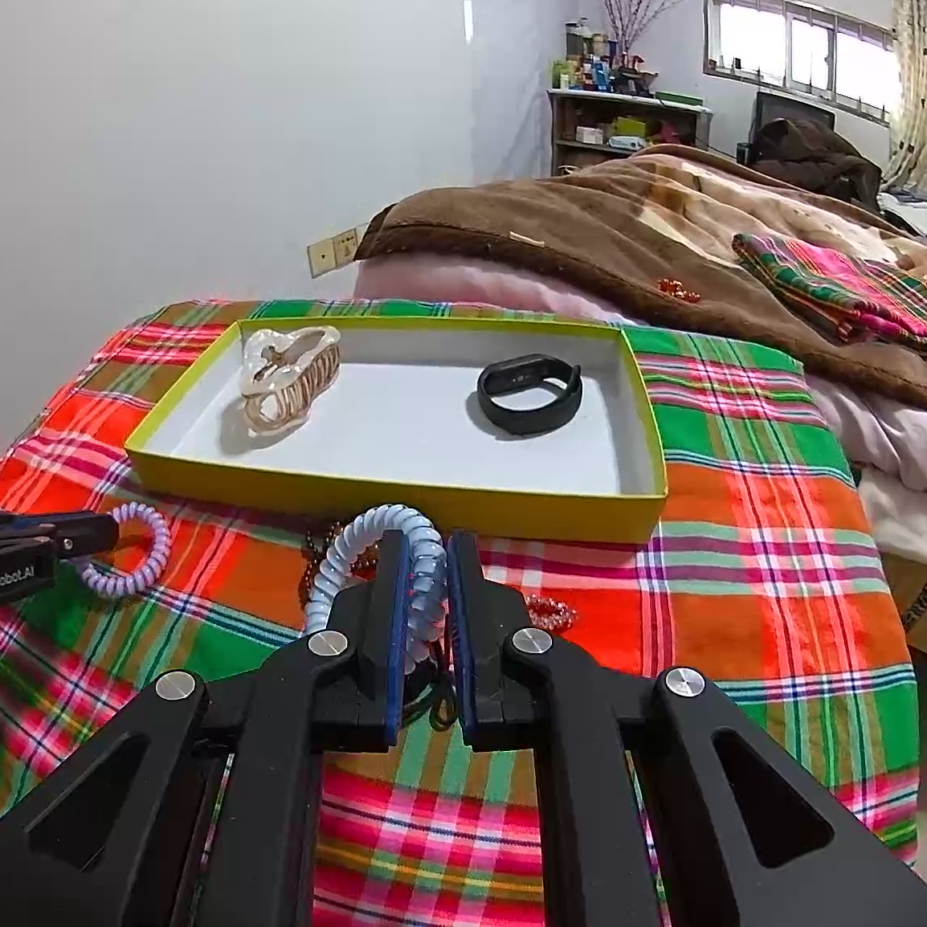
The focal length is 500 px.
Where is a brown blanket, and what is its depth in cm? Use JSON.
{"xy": [611, 229], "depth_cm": 55.7}
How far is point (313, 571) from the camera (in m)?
0.214
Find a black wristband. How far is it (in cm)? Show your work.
Position in the image: (504, 377)
Edge pixels: (479, 404), (581, 385)
Size in the image = sqrt((581 - 479)**2 + (404 - 385)**2) = 104 px
True size ~ 6.1 cm
Distance from the camera = focal length * true size / size in the image = 500 * 6.1 / 104 = 29.3 cm
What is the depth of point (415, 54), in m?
1.208
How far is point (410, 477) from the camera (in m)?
0.255
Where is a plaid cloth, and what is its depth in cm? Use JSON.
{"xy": [758, 584], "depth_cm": 18.1}
